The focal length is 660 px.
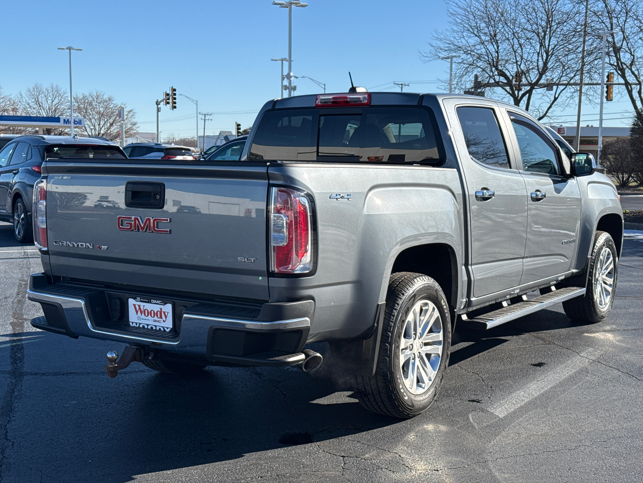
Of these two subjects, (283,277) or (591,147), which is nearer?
(283,277)

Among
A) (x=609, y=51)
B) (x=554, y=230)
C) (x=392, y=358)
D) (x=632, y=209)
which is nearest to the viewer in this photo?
(x=392, y=358)

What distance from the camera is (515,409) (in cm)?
421

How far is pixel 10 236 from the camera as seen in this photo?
1294cm

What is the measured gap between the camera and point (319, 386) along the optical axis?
4.65 meters

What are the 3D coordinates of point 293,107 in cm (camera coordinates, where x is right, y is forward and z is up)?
(-23, 534, 108)

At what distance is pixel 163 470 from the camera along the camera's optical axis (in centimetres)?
335

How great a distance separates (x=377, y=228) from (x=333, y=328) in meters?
0.59

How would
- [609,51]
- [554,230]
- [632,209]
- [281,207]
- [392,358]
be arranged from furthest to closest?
[609,51] → [632,209] → [554,230] → [392,358] → [281,207]

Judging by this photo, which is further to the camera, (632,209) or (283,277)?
(632,209)

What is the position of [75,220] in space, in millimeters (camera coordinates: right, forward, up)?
(-1430, 3844, 123)

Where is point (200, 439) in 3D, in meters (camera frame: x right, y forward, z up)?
(-0.68, 3.73, -1.12)

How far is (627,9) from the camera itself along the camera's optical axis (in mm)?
25766

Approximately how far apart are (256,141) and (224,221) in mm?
2370

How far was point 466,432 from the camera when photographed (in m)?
3.85

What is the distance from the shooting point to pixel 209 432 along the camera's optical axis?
3830 millimetres

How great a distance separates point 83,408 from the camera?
13.7 ft

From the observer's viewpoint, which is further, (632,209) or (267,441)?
(632,209)

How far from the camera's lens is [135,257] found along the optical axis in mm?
3621

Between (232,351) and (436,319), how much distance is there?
1513 millimetres

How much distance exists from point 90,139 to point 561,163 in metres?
9.02

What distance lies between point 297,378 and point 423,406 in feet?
3.64

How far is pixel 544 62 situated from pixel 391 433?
83.9 feet
